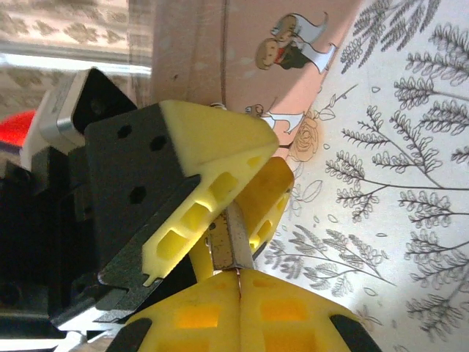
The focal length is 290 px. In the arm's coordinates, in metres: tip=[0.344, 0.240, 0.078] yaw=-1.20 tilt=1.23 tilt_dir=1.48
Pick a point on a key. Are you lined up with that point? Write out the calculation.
Key: at (231, 245)
Spot straight below the gripper: (240, 284)
Error right in the picture ≈ 0.001 m
Error up in the picture ≈ 0.013 m
Picture right, in the arm's axes = (cos(yaw), sin(yaw)) = (cos(-1.20), sin(-1.20)) = (0.362, -0.932)
Picture up, in the arm's axes = (-sin(yaw), cos(yaw)) = (0.932, 0.362)
Move = error right · picture right + error up · picture up = 0.001 · (0.362, -0.932) + 0.013 · (0.932, 0.362) = (0.012, 0.004) m
New position = tip + move = (0.344, 0.240) + (0.012, 0.004) = (0.356, 0.244) m
Distance to move = √(0.012² + 0.004²) = 0.013 m
Lined up (within 0.02 m)? 0.013 < 0.02, so yes
